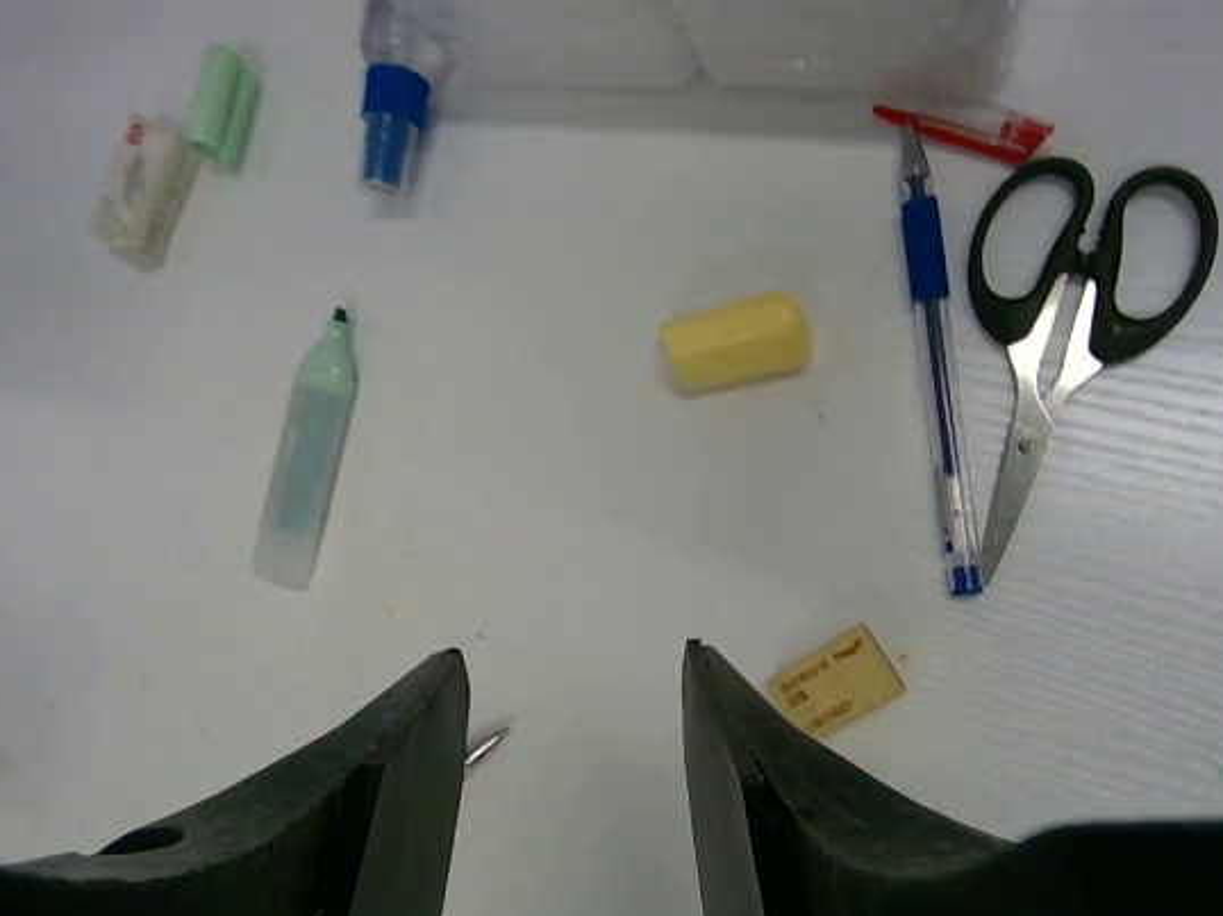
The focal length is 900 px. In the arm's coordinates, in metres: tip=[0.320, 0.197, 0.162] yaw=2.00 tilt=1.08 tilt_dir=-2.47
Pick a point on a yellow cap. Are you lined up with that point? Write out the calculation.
Yellow cap: pixel (753, 339)
Spot straight below the gripper: (768, 677)
Offset right in the picture ≈ 0.005 m
Offset up in the picture ≈ 0.095 m
Picture right, in the arm's axes = (cos(yaw), sin(yaw)) = (cos(2.00), sin(2.00)) = (-0.416, 0.909)
Picture up, in the arm's axes = (-sin(yaw), cos(yaw)) = (-0.909, -0.416)
Move = offset right × picture right + offset up × picture up = 0.005 × (-0.416, 0.909) + 0.095 × (-0.909, -0.416) = (-0.088, -0.035) m
New position = tip + move = (0.320, 0.197) + (-0.088, -0.035) = (0.232, 0.162) m
Distance to move = √((-0.088)² + (-0.035)²) = 0.095 m
Lined up (within 0.02 m)? 0.095 ≥ 0.02, so no
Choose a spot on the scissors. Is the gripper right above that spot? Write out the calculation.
Scissors: pixel (1108, 335)
Spot straight below the gripper: (768, 677)
Offset right in the picture ≈ 0.096 m
Offset up in the picture ≈ 0.088 m
Picture right, in the arm's axes = (cos(yaw), sin(yaw)) = (cos(2.00), sin(2.00)) = (-0.416, 0.909)
Picture up, in the arm's axes = (-sin(yaw), cos(yaw)) = (-0.909, -0.416)
Move = offset right × picture right + offset up × picture up = 0.096 × (-0.416, 0.909) + 0.088 × (-0.909, -0.416) = (-0.120, 0.051) m
New position = tip + move = (0.320, 0.197) + (-0.120, 0.051) = (0.200, 0.248) m
Distance to move = √((-0.120)² + 0.051²) = 0.130 m
Lined up (within 0.02 m)? 0.130 ≥ 0.02, so no
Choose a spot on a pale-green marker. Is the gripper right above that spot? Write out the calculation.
Pale-green marker: pixel (323, 387)
Spot straight below the gripper: (768, 677)
Offset right in the picture ≈ -0.153 m
Offset up in the picture ≈ 0.105 m
Picture right, in the arm's axes = (cos(yaw), sin(yaw)) = (cos(2.00), sin(2.00)) = (-0.416, 0.909)
Picture up, in the arm's axes = (-sin(yaw), cos(yaw)) = (-0.909, -0.416)
Move = offset right × picture right + offset up × picture up = -0.153 × (-0.416, 0.909) + 0.105 × (-0.909, -0.416) = (-0.032, -0.183) m
New position = tip + move = (0.320, 0.197) + (-0.032, -0.183) = (0.288, 0.014) m
Distance to move = √((-0.032)² + (-0.183)²) = 0.186 m
Lined up (within 0.02 m)? 0.186 ≥ 0.02, so no
